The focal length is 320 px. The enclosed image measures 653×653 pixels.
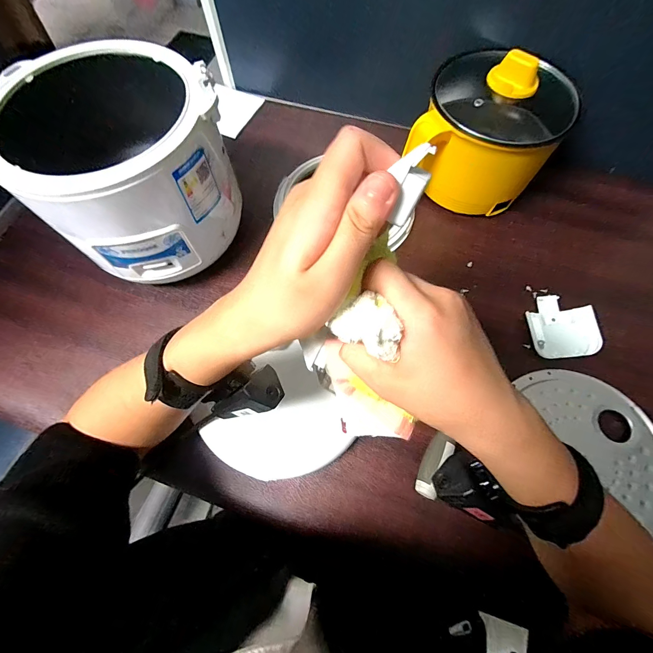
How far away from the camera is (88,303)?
1.395 feet

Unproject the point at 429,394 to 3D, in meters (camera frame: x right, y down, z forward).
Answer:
(0.059, 0.039, 0.185)

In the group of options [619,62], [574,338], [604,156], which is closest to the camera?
[574,338]

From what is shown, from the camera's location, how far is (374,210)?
0.150 m

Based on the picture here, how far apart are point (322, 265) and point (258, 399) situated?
0.453 feet

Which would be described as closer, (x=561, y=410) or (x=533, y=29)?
(x=561, y=410)

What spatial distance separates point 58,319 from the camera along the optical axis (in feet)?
1.380

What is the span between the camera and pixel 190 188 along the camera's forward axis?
12.53 inches

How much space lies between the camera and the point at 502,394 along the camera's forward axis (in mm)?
192

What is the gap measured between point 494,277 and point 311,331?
0.346 metres

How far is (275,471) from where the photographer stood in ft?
1.135

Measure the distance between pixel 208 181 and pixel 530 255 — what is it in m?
0.420

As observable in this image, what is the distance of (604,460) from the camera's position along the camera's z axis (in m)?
0.339

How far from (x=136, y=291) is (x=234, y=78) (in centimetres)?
43.3

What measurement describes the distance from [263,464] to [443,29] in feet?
2.269

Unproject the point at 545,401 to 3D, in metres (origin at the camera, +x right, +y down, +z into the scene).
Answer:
(0.245, 0.084, 0.362)

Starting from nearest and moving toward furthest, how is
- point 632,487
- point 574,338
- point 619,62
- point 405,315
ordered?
point 405,315, point 632,487, point 574,338, point 619,62

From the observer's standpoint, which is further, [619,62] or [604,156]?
[604,156]

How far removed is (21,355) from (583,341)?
68.2cm

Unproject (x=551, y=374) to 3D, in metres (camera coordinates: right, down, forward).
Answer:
(0.263, 0.056, 0.378)

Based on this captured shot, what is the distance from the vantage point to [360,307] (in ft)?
0.596

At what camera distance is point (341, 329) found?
7.34 inches
